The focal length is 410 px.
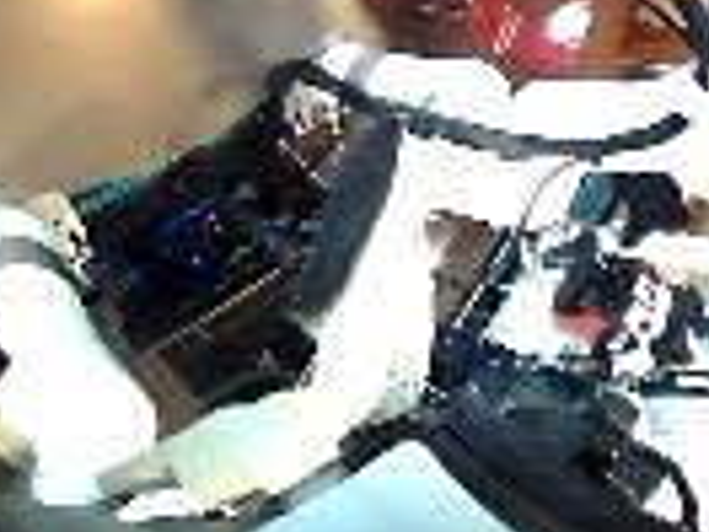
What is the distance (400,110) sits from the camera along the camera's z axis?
32.2 cm

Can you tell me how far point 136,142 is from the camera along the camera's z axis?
405mm

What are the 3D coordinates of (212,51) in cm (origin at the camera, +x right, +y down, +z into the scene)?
(-15.9, -19.8, 39.7)

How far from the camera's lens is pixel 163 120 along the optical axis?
1.347 feet

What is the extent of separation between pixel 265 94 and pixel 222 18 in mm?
106

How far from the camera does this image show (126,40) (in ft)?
1.107

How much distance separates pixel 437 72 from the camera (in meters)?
0.408

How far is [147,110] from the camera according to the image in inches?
15.45

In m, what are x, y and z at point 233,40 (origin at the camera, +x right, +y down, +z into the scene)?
(-0.141, -0.218, 0.405)

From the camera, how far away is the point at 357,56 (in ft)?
1.568

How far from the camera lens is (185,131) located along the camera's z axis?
0.433 metres

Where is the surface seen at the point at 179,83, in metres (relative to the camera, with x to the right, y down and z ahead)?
(-0.184, -0.158, 0.398)

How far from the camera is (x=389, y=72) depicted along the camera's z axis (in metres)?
0.434
